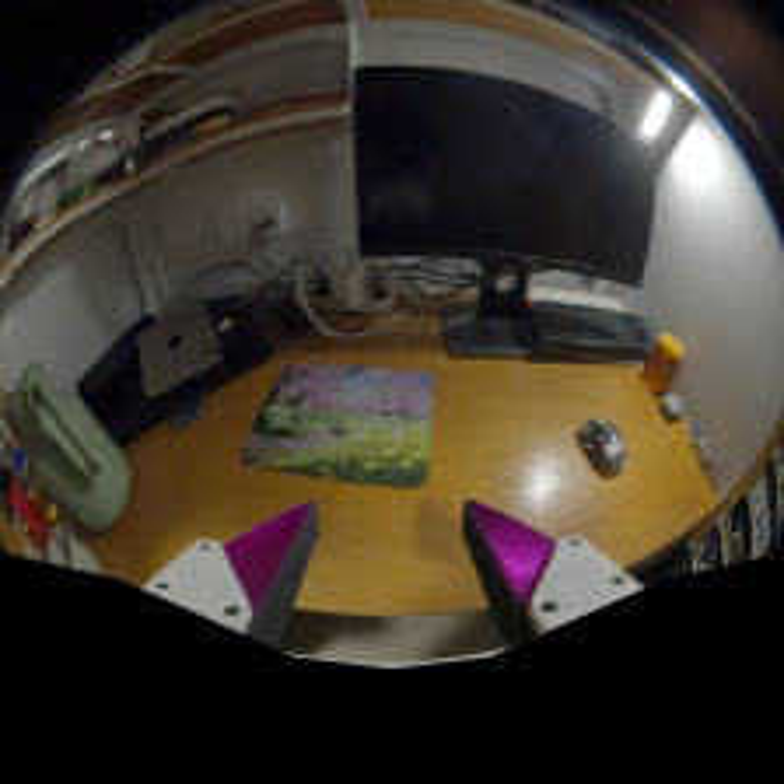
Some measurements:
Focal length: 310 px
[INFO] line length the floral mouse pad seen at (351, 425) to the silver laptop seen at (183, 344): 39.8 centimeters
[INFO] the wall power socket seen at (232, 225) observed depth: 58.0 centimeters
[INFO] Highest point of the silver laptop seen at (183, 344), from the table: 7.3 centimeters
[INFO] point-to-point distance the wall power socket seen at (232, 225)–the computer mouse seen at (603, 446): 86.8 centimeters
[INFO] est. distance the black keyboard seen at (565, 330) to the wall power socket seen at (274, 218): 66.9 centimeters
